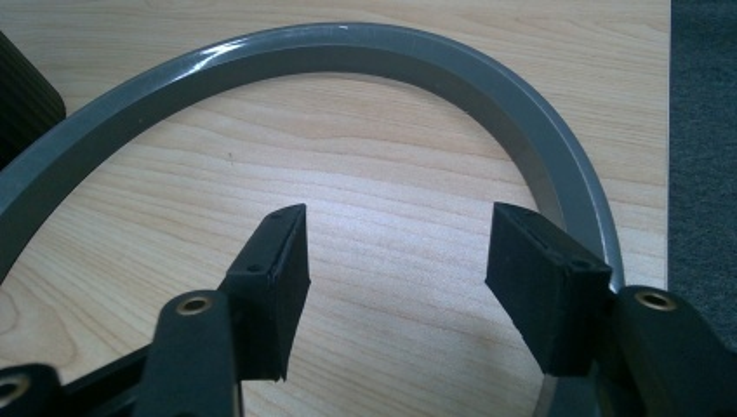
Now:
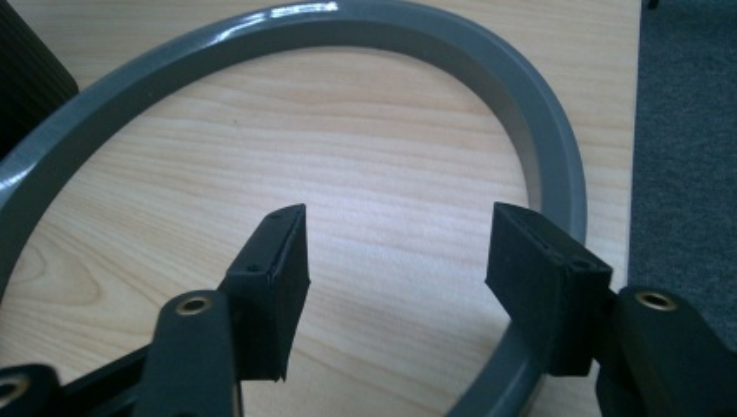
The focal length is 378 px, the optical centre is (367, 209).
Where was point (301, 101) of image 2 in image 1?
[302, 134]
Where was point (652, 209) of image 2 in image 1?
hidden
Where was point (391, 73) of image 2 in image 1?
[400, 106]
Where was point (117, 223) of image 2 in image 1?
[99, 269]
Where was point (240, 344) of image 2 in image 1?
on the gripper
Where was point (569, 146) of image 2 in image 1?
[599, 212]
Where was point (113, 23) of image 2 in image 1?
[106, 35]
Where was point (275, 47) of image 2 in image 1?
[275, 71]
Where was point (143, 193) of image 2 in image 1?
[128, 235]
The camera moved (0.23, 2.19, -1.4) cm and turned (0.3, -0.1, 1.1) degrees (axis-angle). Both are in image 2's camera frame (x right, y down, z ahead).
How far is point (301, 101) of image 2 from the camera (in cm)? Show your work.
In image 1: (302, 134)
Lens distortion: small
Without the rotation = (302, 134) rotated by (-0.3, 0.1, -1.1) degrees = (301, 137)
Disparity in y = 137 - 101 = 36 px
Pixels from centre = 137 - 209 = -72 px
Depth = (focal length × move down - pixels from centre × move ahead) / disparity = (378 × 2.19 - (-72) × (-1.4)) / 36 = (827.82 - 100.8) / 36 = 727.02 / 36 = 20.2 cm
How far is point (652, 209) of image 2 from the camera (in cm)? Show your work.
In image 1: hidden, so can't triangulate
Depth by eye ≈ 81.5 cm
